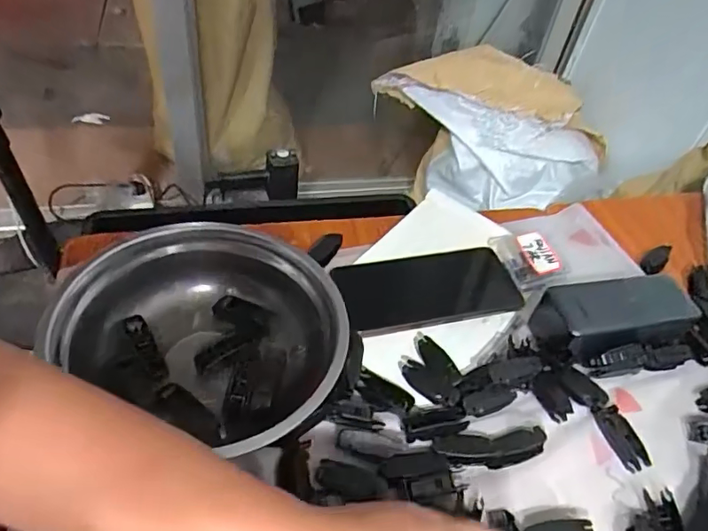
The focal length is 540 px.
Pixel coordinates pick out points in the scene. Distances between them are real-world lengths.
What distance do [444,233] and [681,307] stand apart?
0.214 meters

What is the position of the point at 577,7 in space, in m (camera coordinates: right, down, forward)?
(0.448, -0.518, 1.077)

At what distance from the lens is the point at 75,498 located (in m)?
0.246

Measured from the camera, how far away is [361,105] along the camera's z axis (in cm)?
124.7

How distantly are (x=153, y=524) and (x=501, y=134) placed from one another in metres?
0.965

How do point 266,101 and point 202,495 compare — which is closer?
point 202,495

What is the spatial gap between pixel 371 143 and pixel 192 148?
18.81 inches

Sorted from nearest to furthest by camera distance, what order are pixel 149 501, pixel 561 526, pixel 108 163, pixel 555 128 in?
pixel 149 501, pixel 561 526, pixel 555 128, pixel 108 163

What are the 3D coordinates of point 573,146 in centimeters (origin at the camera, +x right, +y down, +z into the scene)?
(43.1, -23.4, 105.3)

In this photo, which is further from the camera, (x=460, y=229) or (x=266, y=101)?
(x=266, y=101)

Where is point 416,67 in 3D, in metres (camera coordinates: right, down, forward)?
(0.124, -0.392, 1.060)

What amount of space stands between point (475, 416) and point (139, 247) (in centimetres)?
29.4

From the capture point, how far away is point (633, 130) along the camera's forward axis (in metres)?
1.318

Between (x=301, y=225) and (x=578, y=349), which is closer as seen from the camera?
(x=578, y=349)

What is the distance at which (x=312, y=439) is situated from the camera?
1.280ft

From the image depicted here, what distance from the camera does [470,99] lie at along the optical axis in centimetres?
105.9

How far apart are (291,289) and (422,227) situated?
160 mm

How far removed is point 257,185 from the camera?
1194 millimetres

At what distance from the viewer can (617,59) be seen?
118.8 cm

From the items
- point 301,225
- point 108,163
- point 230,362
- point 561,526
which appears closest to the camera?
point 561,526

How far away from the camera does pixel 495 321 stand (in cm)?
48.2

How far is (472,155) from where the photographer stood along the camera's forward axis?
1090 mm

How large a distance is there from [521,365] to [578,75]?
1009 mm
